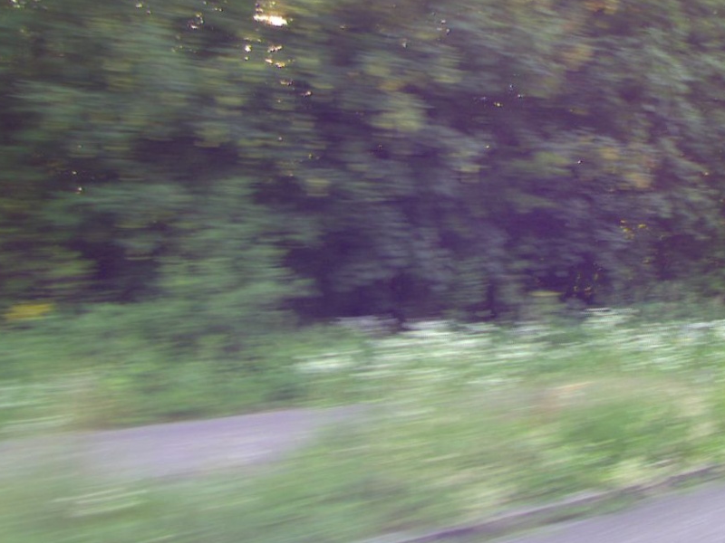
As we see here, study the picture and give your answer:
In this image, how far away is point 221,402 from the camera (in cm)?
976

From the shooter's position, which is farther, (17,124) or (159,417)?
(17,124)

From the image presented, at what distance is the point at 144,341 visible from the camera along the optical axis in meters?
10.5

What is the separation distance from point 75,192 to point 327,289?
4.79 m

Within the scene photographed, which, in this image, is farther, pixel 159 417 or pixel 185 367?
pixel 185 367

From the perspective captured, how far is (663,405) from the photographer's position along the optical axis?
7.56m

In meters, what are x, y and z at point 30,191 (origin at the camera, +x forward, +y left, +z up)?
(12.27, 4.42, 1.02)

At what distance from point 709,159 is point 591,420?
38.8ft

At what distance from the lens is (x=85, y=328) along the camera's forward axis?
34.3 ft

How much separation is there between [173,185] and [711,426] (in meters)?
7.50

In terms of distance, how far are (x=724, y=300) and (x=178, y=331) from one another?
1120cm

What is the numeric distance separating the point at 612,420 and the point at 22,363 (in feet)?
19.4

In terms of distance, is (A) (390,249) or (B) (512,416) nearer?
(B) (512,416)

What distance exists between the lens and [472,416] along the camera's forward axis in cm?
728

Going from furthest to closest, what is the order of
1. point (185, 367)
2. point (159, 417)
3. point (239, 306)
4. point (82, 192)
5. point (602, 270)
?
point (602, 270), point (82, 192), point (239, 306), point (185, 367), point (159, 417)

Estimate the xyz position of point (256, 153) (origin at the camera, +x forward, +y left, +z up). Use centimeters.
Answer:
(1311, 152, 163)

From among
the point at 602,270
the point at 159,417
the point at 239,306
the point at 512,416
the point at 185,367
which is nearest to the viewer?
the point at 512,416

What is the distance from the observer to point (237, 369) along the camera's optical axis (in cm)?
1098

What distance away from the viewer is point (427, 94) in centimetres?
1332

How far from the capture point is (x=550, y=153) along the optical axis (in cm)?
1353

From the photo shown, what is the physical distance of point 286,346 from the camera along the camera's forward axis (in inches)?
435

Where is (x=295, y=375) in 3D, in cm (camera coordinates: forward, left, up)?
(1048, 77, -116)

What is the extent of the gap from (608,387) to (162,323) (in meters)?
5.47
